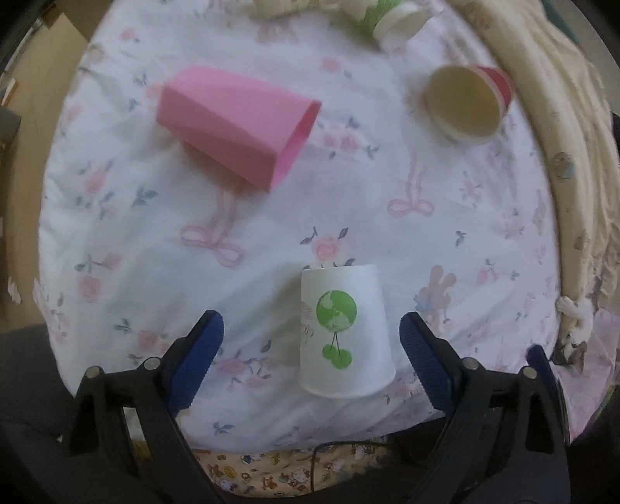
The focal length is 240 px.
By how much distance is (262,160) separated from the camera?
0.380ft

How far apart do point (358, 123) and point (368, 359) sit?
18.0 centimetres

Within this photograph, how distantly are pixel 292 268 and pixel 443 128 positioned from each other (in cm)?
21.0

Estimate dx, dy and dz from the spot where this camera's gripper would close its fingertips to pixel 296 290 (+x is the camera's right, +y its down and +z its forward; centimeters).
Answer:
(-1.1, -0.3, 4.8)

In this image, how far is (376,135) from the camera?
0.18 metres

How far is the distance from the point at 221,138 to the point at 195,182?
5.4 centimetres

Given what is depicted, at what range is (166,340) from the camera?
14.8 cm

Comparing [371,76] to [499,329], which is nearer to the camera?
[371,76]

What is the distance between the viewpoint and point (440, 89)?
17.2cm

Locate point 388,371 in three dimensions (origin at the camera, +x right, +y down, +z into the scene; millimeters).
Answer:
(50, 80, 134)

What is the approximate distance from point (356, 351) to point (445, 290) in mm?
138

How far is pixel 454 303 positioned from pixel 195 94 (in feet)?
0.94

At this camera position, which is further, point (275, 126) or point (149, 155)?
point (149, 155)

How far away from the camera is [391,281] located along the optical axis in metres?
0.20

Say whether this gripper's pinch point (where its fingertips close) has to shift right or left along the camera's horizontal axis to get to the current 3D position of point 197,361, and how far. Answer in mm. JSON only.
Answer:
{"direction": "left", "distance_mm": 46}

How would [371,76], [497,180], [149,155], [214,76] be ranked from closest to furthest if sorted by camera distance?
[214,76] → [149,155] → [371,76] → [497,180]

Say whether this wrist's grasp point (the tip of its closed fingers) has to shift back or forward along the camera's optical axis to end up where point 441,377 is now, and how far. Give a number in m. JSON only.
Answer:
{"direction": "back", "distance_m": 0.063}

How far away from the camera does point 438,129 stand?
0.660 feet

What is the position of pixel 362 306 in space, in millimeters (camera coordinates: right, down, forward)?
(30, 33, 135)

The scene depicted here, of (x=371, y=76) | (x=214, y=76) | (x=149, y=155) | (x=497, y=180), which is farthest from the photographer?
(x=497, y=180)

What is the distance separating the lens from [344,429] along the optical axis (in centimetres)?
18.7

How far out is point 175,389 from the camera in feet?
0.20

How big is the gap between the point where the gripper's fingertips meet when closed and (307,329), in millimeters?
18

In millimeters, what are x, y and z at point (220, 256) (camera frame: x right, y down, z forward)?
(-64, 6, 160)

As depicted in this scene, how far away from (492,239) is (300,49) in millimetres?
290

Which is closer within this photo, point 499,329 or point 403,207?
point 403,207

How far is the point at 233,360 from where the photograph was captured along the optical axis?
167 mm
